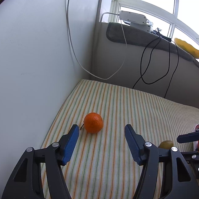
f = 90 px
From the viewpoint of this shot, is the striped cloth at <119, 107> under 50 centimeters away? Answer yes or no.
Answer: yes
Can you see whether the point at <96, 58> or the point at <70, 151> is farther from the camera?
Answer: point at <96, 58>
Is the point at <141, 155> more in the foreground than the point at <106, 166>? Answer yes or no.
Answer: yes
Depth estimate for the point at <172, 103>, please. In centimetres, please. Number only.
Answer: 25.5
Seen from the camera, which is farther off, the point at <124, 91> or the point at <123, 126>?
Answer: point at <124, 91>
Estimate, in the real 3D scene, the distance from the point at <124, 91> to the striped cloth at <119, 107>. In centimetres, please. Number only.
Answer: 6.6
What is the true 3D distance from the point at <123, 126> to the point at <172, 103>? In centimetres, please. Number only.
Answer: 21.7
